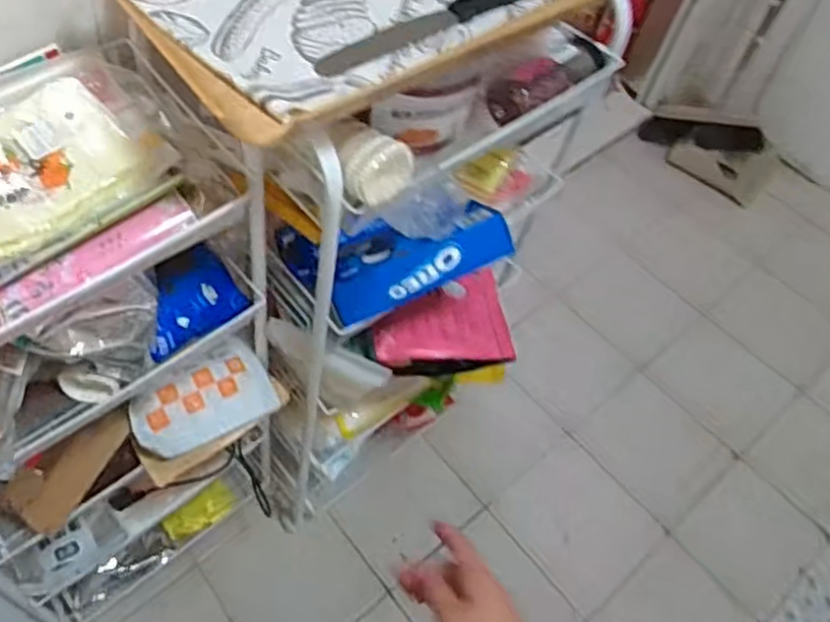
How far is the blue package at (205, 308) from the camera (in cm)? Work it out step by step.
Opposite edges: (151, 357), (249, 298)
Physical span ≈ 12.8 cm
Span in the image = √((249 - 151)² + (357 - 298)²) = 114 px
Focal length ≈ 720 px
Depth = focal length × physical span / span in the image = 720 × 12.8 / 114 = 80.8 cm
